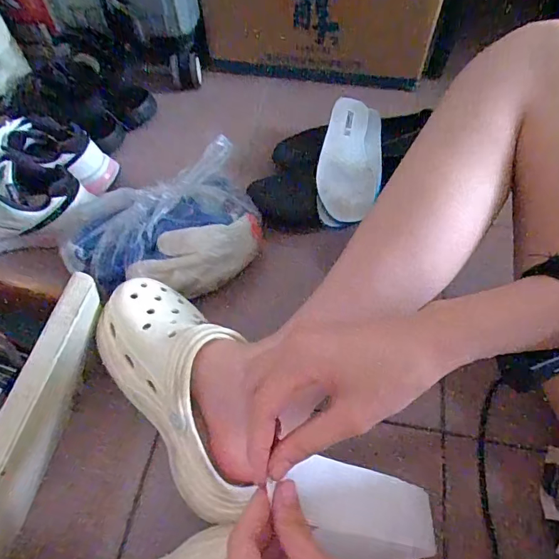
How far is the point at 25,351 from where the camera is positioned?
0.450m

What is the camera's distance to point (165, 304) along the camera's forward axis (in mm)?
468

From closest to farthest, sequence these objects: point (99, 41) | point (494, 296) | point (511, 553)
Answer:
point (494, 296) → point (511, 553) → point (99, 41)

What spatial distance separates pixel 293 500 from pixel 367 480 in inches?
2.93

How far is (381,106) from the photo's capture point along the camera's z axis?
0.882m

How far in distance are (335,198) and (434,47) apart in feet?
1.173

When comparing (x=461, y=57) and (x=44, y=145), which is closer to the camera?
(x=44, y=145)

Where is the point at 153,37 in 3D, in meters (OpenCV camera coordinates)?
(-0.213, -0.407, 0.741)

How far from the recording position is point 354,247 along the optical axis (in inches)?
16.46

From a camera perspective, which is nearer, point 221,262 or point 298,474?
point 298,474

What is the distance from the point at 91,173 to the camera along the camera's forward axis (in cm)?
64.8

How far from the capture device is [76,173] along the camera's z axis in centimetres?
64.3

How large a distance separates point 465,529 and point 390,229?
28.6 centimetres

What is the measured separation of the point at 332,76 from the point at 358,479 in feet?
2.390

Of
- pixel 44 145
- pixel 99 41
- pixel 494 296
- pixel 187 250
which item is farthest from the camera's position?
pixel 99 41

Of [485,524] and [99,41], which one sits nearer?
[485,524]

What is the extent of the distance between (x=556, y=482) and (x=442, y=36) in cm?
64.2

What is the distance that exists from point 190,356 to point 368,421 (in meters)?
0.198

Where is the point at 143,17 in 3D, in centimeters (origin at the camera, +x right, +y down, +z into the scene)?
(-22.1, -42.5, 71.4)

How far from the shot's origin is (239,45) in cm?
79.4

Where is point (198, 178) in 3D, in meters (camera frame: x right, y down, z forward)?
(-0.103, -0.127, 0.556)

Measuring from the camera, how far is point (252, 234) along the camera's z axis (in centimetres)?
54.5

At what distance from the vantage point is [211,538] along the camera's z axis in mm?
372
